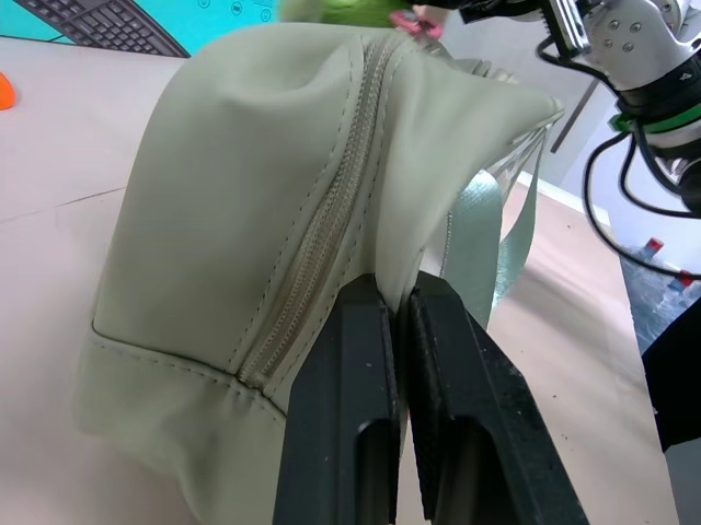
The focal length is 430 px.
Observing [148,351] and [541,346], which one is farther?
[541,346]

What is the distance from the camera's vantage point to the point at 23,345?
0.186 metres

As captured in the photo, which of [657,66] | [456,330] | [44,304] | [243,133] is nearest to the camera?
[456,330]

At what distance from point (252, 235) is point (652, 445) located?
0.985ft

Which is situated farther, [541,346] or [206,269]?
[541,346]

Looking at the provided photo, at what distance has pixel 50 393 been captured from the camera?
0.567 feet

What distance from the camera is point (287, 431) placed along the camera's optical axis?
0.060m

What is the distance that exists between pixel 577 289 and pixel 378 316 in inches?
16.77

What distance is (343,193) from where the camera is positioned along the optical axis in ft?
0.326

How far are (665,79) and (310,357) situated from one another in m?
0.333

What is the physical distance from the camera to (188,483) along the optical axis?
0.426 feet

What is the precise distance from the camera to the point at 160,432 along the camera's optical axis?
12.4 cm

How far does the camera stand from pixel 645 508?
0.751ft

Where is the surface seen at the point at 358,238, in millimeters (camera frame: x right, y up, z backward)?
(1, 6, -99)

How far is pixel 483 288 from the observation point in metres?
0.128

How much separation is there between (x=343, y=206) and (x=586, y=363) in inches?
11.95

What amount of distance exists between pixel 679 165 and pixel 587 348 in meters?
0.154

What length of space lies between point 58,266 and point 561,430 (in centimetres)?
30.1

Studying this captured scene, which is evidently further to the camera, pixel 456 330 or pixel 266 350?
pixel 266 350

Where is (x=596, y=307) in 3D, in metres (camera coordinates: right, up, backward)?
(0.236, -0.042, -0.415)

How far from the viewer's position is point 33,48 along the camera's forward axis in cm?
45.0

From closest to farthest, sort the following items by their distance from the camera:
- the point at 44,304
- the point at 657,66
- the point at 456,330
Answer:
1. the point at 456,330
2. the point at 44,304
3. the point at 657,66

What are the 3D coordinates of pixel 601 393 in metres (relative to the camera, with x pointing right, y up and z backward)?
(0.175, -0.091, -0.301)
